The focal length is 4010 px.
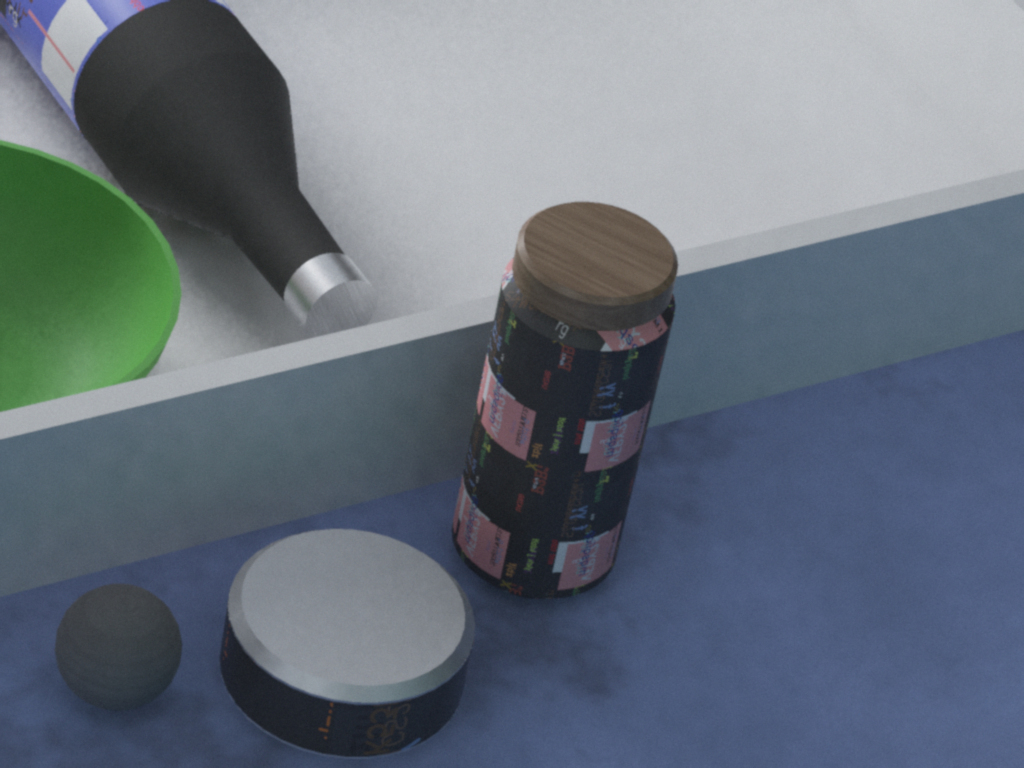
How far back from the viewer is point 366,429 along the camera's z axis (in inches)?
56.60

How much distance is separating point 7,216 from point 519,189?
0.721 feet

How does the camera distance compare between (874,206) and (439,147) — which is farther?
(439,147)

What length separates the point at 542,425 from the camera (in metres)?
1.380

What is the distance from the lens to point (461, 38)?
1692 mm

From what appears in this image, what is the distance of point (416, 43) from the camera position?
168.4 centimetres

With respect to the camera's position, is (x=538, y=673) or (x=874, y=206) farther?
(x=874, y=206)

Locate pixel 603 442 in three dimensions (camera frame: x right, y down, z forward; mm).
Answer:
(32, 20, 1386)

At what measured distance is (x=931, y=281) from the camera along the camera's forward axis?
1553mm

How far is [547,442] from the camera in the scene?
138.4 cm

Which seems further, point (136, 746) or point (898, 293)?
point (898, 293)

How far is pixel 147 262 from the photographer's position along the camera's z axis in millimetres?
1485

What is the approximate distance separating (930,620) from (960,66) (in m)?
0.318

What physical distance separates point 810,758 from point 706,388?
18.2cm

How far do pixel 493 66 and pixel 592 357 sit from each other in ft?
1.136

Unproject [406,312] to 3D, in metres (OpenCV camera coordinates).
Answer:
(-0.041, -0.028, 1.546)

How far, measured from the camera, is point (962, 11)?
168.0cm
